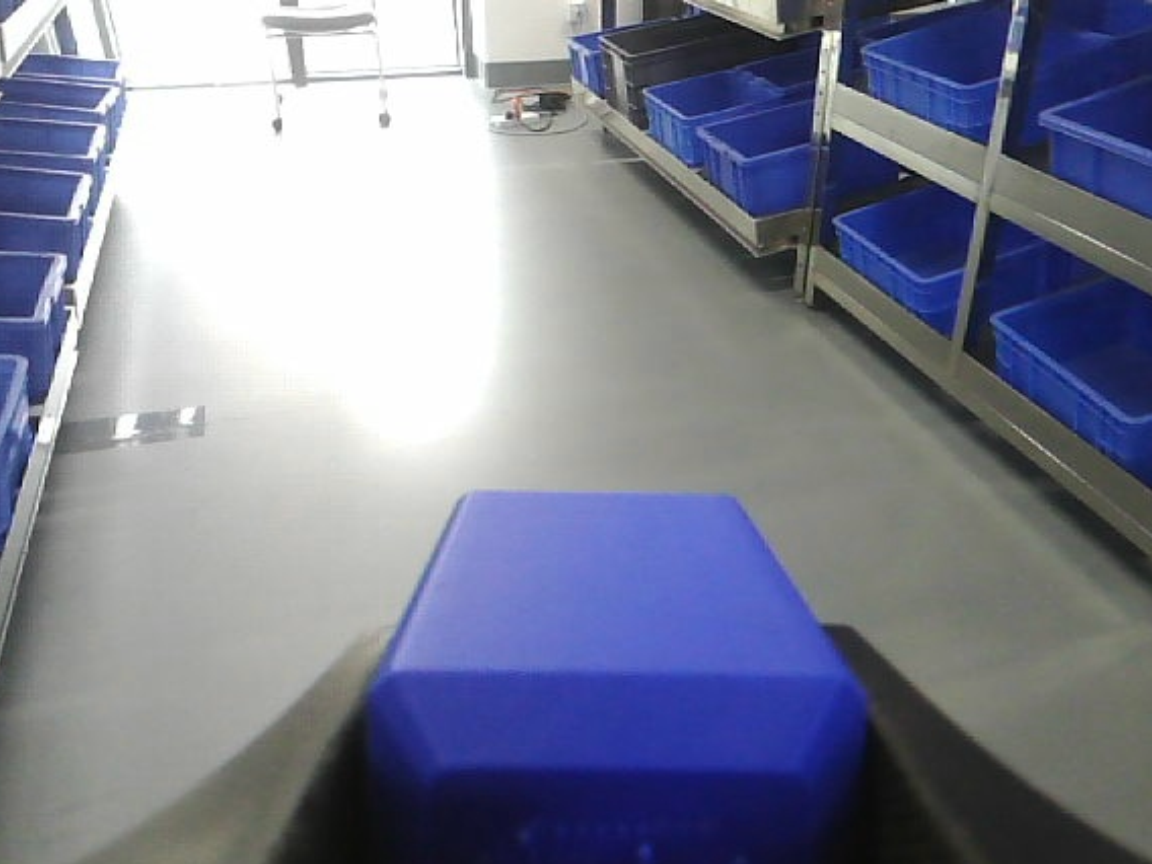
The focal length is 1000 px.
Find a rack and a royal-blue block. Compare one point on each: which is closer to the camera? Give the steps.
Rack: pixel (1118, 248), depth ≈ 159.2 cm
Royal-blue block: pixel (609, 690), depth ≈ 8.8 cm
Comparison: 8.8 < 159.2
Answer: royal-blue block
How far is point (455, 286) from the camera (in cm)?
281.3
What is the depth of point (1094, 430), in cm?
170.4
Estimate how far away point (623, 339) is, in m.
2.51
